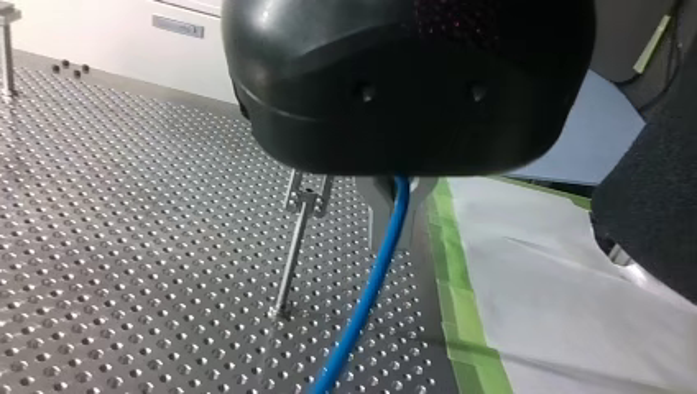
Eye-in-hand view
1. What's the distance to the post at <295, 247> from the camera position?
Maybe 39.5 cm.
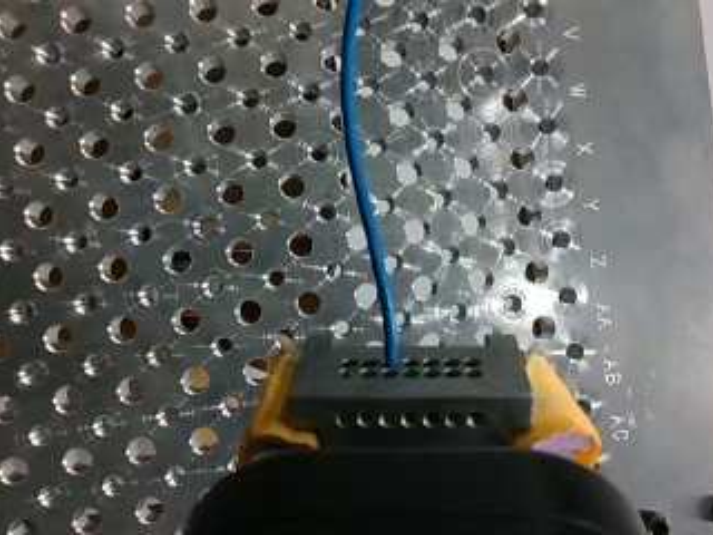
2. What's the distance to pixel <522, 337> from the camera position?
Maybe 23.0 cm.
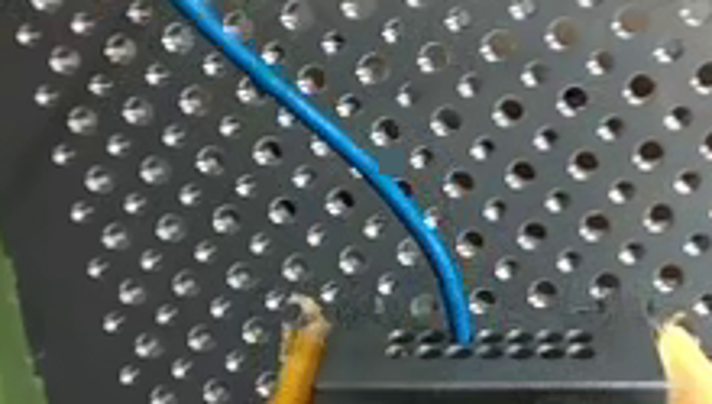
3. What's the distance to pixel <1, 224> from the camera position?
Maybe 35.4 cm.
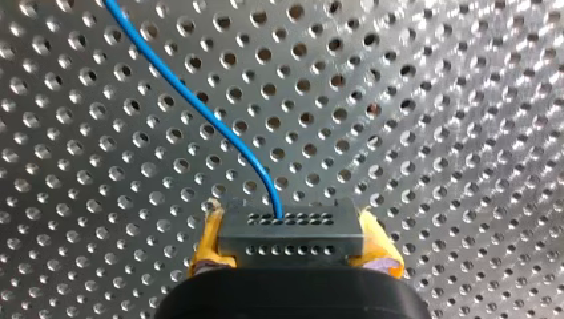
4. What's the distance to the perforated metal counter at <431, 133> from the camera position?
Maybe 24.5 cm.
